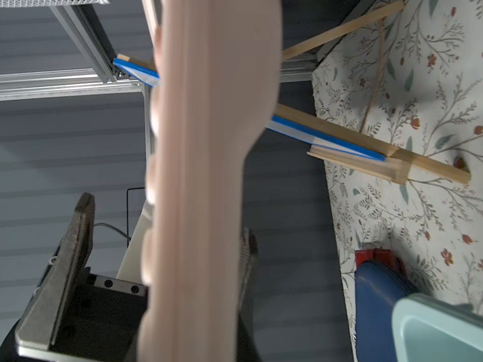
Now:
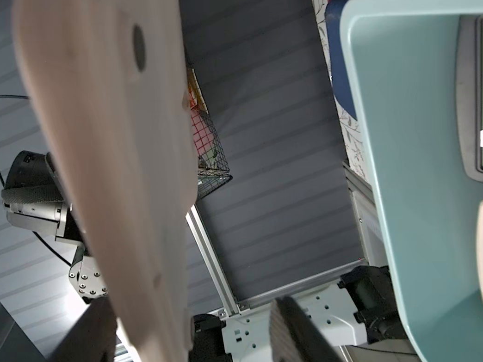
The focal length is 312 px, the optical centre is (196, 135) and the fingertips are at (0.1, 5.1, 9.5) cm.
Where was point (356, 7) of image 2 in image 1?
[412, 308]
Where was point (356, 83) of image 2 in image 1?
out of view
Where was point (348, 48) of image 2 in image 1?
[401, 341]
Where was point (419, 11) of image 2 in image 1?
[475, 345]
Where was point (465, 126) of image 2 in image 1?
out of view
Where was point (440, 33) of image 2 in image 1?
out of view
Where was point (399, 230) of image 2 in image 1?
out of view
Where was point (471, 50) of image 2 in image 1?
out of view
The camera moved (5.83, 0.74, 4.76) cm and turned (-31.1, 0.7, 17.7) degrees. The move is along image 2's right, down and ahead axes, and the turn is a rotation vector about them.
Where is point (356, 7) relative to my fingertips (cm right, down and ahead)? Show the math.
Same point in image 1: (412, 308)
Lens distortion: small, but non-square pixels can throw off triangulation
Depth by eye ≈ 17.6 cm
Right of the camera ≈ 9.1 cm
Down from the camera ≈ -6.8 cm
From the fingertips = (right, down, depth) − fingertips = (9.1, -6.8, 17.6) − (0.1, 5.1, 9.5) = (9.0, -11.9, 8.1) cm
Between the fingers? no
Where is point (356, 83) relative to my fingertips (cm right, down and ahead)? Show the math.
Same point in image 1: out of view, so can't triangulate
Depth by eye ≈ 20.8 cm
Right of the camera ≈ 10.8 cm
Down from the camera ≈ -3.2 cm
From the fingertips = (right, down, depth) − fingertips = (10.8, -3.2, 20.8) − (0.1, 5.1, 9.5) = (10.7, -8.3, 11.3) cm
Between the fingers? no
